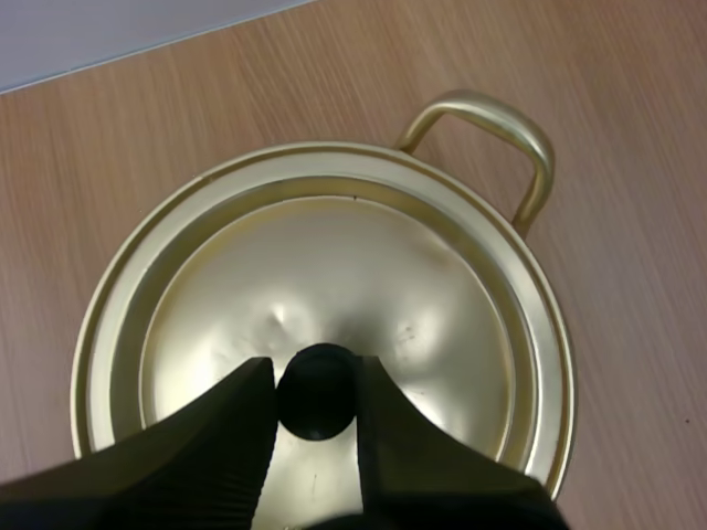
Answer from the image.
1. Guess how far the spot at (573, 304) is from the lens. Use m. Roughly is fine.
Estimated at 0.21 metres.
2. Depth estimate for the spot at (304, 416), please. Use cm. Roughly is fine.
It's roughly 12 centimetres from the lens.
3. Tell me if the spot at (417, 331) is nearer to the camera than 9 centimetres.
No
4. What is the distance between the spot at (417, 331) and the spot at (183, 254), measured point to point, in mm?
That's roughly 90 millimetres.
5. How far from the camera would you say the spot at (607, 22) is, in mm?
Roughly 229 millimetres.
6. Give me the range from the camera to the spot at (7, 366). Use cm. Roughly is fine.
About 22 centimetres.
